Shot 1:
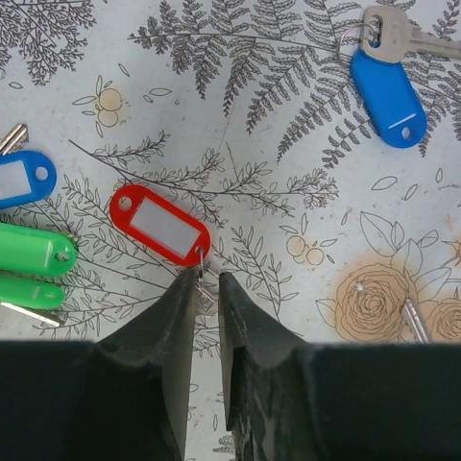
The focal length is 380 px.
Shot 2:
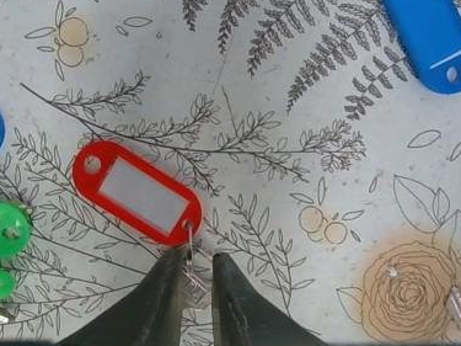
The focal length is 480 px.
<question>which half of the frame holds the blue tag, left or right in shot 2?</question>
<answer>Right</answer>
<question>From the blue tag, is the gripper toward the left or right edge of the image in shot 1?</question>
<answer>Left</answer>
